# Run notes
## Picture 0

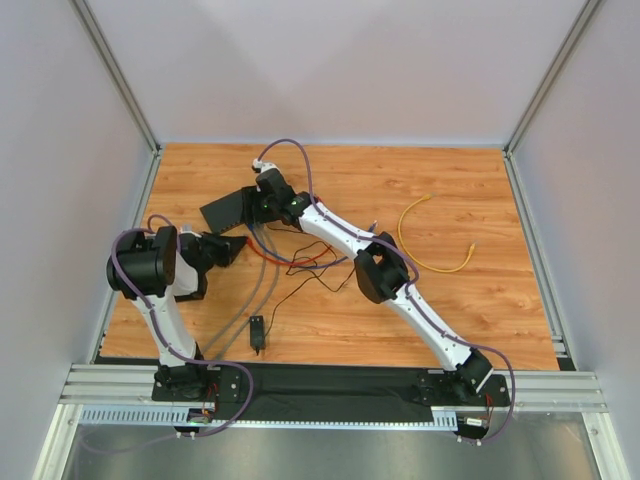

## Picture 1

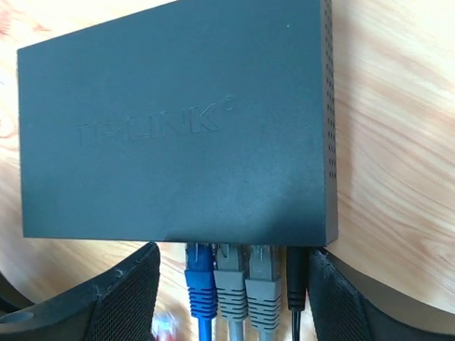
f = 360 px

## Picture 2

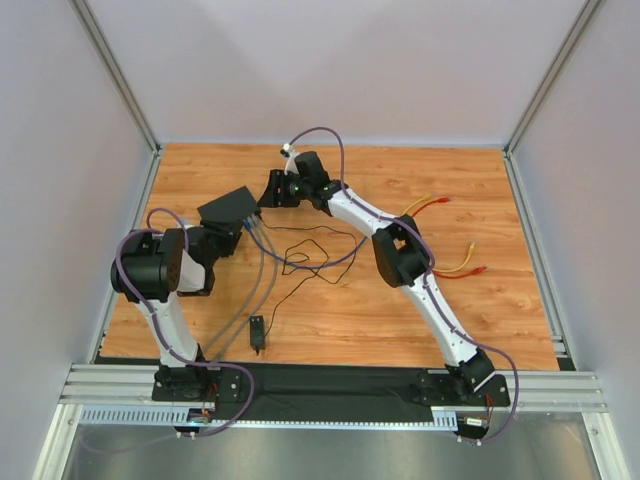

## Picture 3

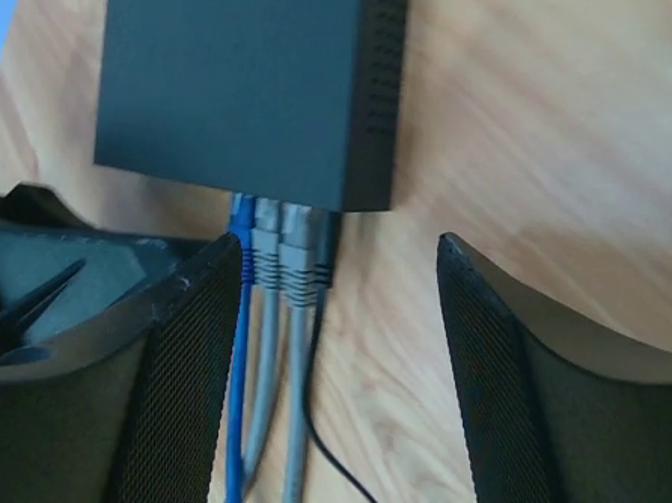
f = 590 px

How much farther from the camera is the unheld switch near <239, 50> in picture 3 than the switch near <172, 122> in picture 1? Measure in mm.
60 millimeters

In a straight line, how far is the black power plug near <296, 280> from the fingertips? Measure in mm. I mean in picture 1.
28 millimeters

